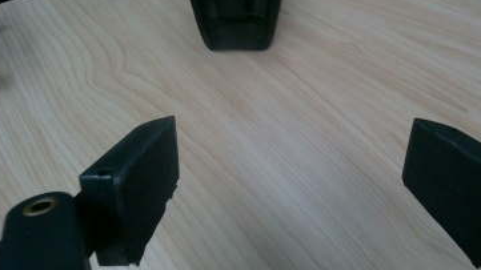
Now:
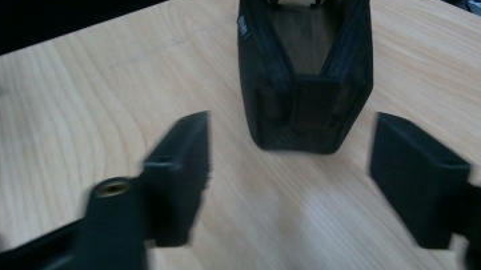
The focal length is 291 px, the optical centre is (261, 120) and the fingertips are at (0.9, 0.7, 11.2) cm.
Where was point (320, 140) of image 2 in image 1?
[253, 38]
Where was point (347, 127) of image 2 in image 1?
[271, 24]
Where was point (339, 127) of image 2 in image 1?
[264, 25]
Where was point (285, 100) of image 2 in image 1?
out of view
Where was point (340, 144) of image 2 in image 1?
[269, 42]
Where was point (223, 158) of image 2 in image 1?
[182, 57]
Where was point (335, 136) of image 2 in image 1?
[263, 33]
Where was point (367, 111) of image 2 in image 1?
[295, 23]
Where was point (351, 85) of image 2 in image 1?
out of view
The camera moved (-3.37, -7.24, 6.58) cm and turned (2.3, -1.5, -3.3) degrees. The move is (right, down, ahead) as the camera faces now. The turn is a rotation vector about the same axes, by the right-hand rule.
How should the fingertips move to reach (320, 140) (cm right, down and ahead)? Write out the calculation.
In image 1: (253, 38)
Lens distortion: small
Corrected for the turn = (253, 38) rotated by (-2.3, 1.5, 3.3) degrees = (265, 50)
Shift in y = 50 - 140 = -90 px
Pixels from centre = 50 - 120 = -70 px
Depth = (focal length * move down - pixels from centre * move ahead) / shift = (291 * (-7.24) - (-70) * 6.58) / (-90) = (-2106.84 - (-460.6)) / (-90) = -1646.24 / (-90) = 18.3 cm
Right of the camera = (x - centre x) * depth / focal length = (320 - 261) * 18.3 / 291 = 3.7 cm
Down from the camera = (y - centre y) * depth / focal length = (140 - 120) * 18.3 / 291 = 1.3 cm
From the fingertips = (right, down, depth) - fingertips = (3.7, 1.3, 18.3) - (0.9, 0.7, 11.2) = (2.8, 0.6, 7.1) cm
Between the fingers? no
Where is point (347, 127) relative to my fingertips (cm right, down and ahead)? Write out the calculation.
In image 1: (271, 24)
Lens distortion: small
Corrected for the turn = (271, 24) rotated by (-2.3, 1.5, 3.3) degrees = (284, 38)
Shift in y = 38 - 127 = -89 px
Pixels from centre = 38 - 120 = -82 px
Depth = (focal length * move down - pixels from centre * move ahead) / shift = (291 * (-7.24) - (-82) * 6.58) / (-89) = (-2106.84 - (-539.56)) / (-89) = -1567.28 / (-89) = 17.6 cm
Right of the camera = (x - centre x) * depth / focal length = (347 - 261) * 17.6 / 291 = 5.2 cm
Down from the camera = (y - centre y) * depth / focal length = (127 - 120) * 17.6 / 291 = 0.4 cm
From the fingertips = (right, down, depth) - fingertips = (5.2, 0.4, 17.6) - (0.9, 0.7, 11.2) = (4.3, -0.3, 6.4) cm
Between the fingers? no
